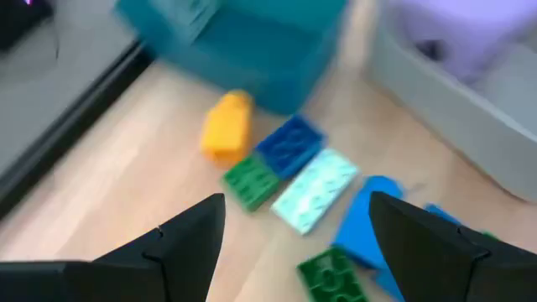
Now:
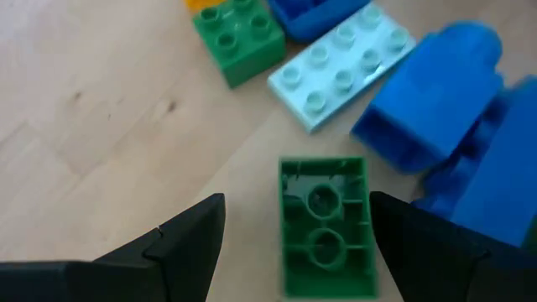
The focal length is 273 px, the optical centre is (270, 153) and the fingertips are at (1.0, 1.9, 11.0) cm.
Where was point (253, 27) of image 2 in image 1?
[257, 180]
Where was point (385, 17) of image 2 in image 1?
[335, 156]
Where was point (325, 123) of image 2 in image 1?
[311, 228]
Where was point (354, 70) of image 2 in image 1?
[322, 193]
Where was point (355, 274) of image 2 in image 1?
out of view
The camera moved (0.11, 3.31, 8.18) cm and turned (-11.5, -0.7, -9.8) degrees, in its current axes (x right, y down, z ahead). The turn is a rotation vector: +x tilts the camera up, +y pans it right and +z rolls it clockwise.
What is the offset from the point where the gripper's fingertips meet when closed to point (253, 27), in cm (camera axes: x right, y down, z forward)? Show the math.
Same point in image 1: (257, 180)
Lens distortion: small
With the camera's turn undone = (257, 180) rotated by (11.5, 0.7, 9.8) degrees = (261, 123)
Parallax in y = 123 − 27 = 96 px
Pixels from centre = 123 − 153 = -30 px
Depth = (focal length × move down − pixels from centre × move ahead) ÷ parallax = (273 × 3.31 − (-30) × 8.18) ÷ 96 = (903.63 − (-245.4)) ÷ 96 = 1149.03 ÷ 96 = 12.0 cm
Right of the camera = (x − centre x) × depth ÷ focal length = (253 − 270) × 12.0 ÷ 273 = -0.7 cm
Down from the camera = (y − centre y) × depth ÷ focal length = (27 − 153) × 12.0 ÷ 273 = -5.5 cm
From the fingertips = (right, down, depth) − fingertips = (-0.7, -5.5, 12.0) − (1.0, 1.9, 11.0) = (-1.7, -7.4, 1.0) cm
Between the fingers? no
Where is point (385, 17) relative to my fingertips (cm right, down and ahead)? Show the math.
Same point in image 1: (335, 156)
Lens distortion: small
With the camera's turn undone = (335, 156) rotated by (11.5, 0.7, 9.8) degrees = (343, 112)
Parallax in y = 112 − 17 = 95 px
Pixels from centre = 112 − 153 = -41 px
Depth = (focal length × move down − pixels from centre × move ahead) ÷ parallax = (273 × 3.31 − (-41) × 8.18) ÷ 95 = (903.63 − (-335.38)) ÷ 95 = 1239.01 ÷ 95 = 13.0 cm
Right of the camera = (x − centre x) × depth ÷ focal length = (385 − 270) × 13.0 ÷ 273 = 5.5 cm
Down from the camera = (y − centre y) × depth ÷ focal length = (17 − 153) × 13.0 ÷ 273 = -6.5 cm
From the fingertips = (right, down, depth) − fingertips = (5.5, -6.5, 13.0) − (1.0, 1.9, 11.0) = (4.5, -8.4, 2.0) cm
Between the fingers? no
